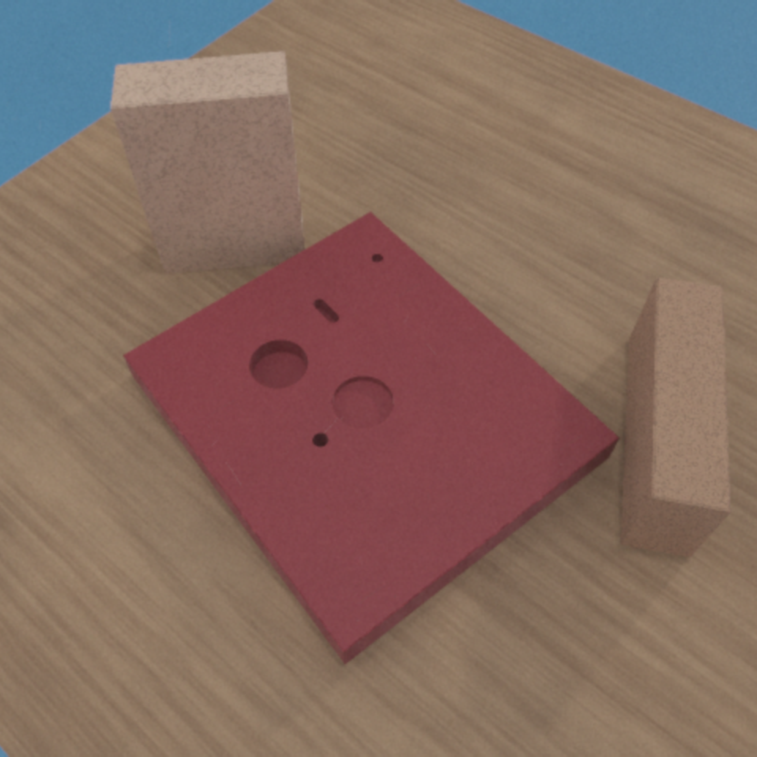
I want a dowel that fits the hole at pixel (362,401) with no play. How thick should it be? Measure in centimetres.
Approx. 2.3 centimetres
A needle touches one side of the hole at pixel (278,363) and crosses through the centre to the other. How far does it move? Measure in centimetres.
Approx. 2.3 centimetres
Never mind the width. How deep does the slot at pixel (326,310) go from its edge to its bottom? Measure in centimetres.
Approx. 0.6 centimetres
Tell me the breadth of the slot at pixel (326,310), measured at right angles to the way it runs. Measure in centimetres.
Approx. 0.5 centimetres
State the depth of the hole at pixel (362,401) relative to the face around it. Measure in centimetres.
Approx. 0.4 centimetres
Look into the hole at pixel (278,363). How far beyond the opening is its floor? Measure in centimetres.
Approx. 0.9 centimetres
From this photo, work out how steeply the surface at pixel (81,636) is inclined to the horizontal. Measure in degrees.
Approx. 0 degrees
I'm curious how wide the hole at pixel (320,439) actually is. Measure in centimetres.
Approx. 0.6 centimetres
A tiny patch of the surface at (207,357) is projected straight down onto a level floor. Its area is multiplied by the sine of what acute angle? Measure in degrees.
Approx. 90 degrees
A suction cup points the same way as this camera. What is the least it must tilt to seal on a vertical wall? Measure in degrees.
Approx. 57 degrees
